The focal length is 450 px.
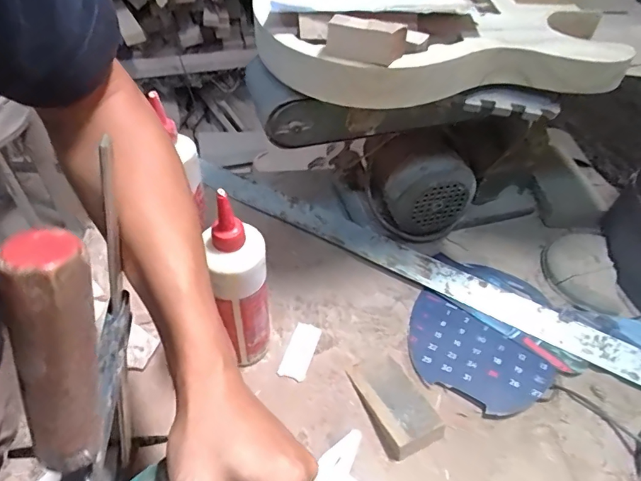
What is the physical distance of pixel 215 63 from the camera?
1483 millimetres

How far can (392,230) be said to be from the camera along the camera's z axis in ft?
2.193

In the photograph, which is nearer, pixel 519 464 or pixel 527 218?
pixel 519 464

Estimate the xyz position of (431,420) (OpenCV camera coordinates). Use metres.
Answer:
(0.116, 0.190, 0.472)

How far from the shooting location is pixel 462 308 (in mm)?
597

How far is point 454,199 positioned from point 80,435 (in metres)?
0.546

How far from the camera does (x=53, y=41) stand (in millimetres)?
264

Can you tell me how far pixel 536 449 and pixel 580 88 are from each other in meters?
0.375

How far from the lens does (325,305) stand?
601 mm

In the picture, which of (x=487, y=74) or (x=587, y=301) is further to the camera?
(x=587, y=301)

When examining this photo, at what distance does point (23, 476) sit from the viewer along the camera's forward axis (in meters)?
0.443

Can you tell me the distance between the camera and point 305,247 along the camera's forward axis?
0.666 metres

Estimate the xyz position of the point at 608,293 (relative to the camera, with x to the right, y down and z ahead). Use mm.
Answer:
(388, 72, 604)

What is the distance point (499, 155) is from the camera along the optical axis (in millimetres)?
658

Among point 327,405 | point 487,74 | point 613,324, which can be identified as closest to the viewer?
point 487,74

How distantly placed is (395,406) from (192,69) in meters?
1.363

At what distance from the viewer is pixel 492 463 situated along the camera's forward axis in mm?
468

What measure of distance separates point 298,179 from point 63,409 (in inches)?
24.30

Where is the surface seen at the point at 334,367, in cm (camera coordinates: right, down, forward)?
(1.6, 15.4, 54.1)

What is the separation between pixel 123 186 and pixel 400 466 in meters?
0.379

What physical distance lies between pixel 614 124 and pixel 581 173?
11.7 cm

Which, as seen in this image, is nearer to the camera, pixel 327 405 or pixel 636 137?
pixel 327 405

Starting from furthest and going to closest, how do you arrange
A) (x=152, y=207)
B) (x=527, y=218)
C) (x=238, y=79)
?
(x=238, y=79) → (x=527, y=218) → (x=152, y=207)
